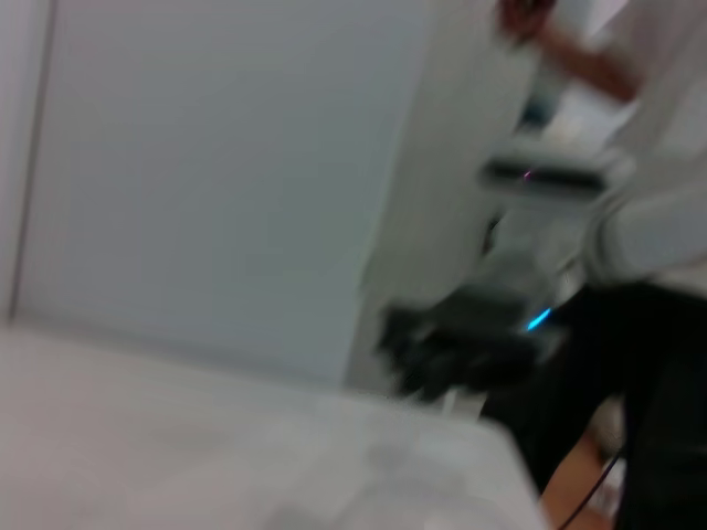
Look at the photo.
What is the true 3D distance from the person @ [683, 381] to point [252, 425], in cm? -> About 57.6 cm, straight-line.
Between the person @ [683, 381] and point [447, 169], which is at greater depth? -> Point [447, 169] is more distant.
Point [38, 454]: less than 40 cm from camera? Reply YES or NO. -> NO.
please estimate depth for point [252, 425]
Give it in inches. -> It's about 27.9 in away.
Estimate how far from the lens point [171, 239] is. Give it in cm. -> 77.3 cm or so.
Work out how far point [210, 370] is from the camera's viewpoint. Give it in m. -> Close to 0.806 m.
